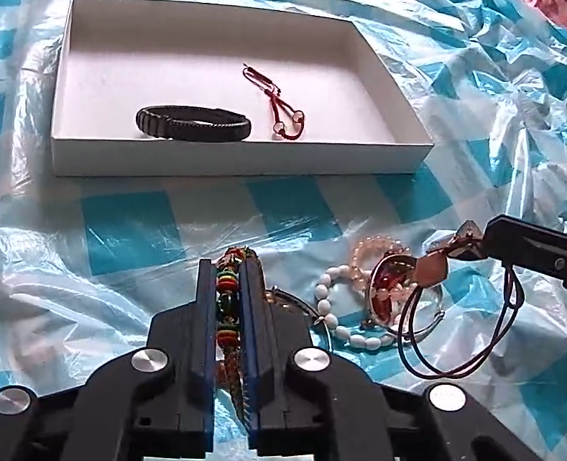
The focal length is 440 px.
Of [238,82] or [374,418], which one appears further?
[238,82]

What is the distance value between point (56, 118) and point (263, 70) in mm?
209

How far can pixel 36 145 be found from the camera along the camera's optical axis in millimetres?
262

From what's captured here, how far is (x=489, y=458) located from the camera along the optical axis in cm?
6.4

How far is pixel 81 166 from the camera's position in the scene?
0.258 m

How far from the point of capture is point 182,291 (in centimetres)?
24.7

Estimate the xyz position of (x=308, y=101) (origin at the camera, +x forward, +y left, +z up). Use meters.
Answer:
(0.388, -0.024, 0.115)

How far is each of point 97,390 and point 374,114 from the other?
38.3 centimetres

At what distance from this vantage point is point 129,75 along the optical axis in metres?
0.336

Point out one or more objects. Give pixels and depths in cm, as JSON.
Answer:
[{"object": "corded pendant", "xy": [431, 268], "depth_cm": 22.9}]

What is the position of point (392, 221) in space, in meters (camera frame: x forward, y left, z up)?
(0.340, -0.085, 0.006)

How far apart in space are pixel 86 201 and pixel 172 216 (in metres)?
0.056

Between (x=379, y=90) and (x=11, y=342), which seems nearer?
(x=11, y=342)

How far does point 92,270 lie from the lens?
23.6 centimetres

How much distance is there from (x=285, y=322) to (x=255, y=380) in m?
0.020

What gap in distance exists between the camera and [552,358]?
0.263 metres

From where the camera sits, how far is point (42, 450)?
2.53 inches

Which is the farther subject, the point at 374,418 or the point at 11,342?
the point at 11,342
